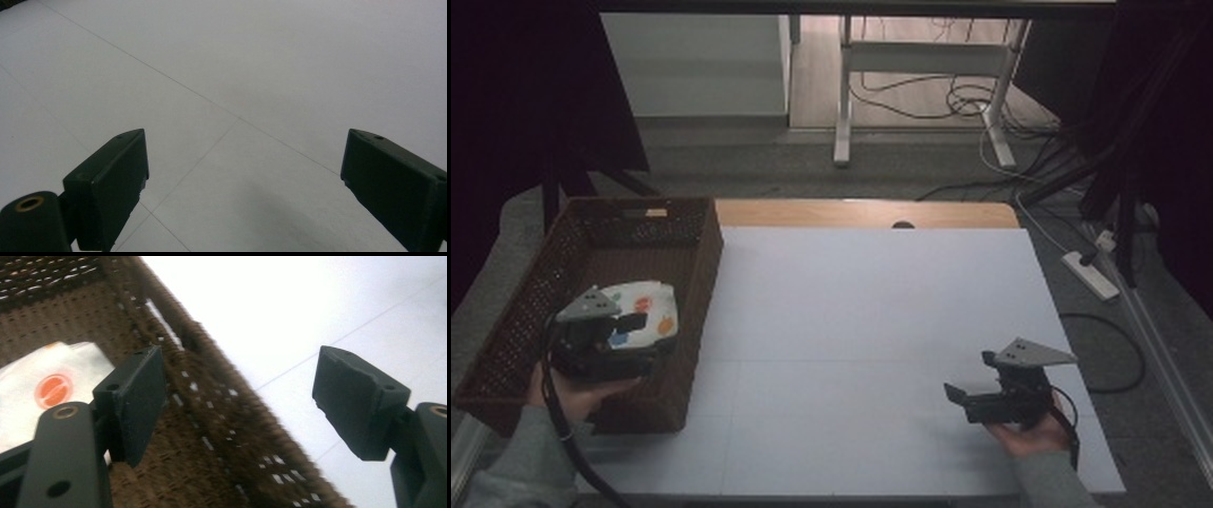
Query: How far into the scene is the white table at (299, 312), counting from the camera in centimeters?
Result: Its depth is about 32.9 centimetres.
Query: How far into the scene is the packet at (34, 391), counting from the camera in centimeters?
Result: Its depth is about 20.7 centimetres.
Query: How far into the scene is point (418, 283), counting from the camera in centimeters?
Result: Its depth is about 39.5 centimetres.
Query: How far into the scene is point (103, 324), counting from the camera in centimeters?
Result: Its depth is about 28.5 centimetres.
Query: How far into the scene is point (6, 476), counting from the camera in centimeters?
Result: Its depth is about 6.2 centimetres.
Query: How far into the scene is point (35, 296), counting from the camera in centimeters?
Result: Its depth is about 29.3 centimetres.
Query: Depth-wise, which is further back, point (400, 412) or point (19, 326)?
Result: Point (19, 326) lies farther out.
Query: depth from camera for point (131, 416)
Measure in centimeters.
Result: The camera is 7.8 centimetres from point (131, 416).
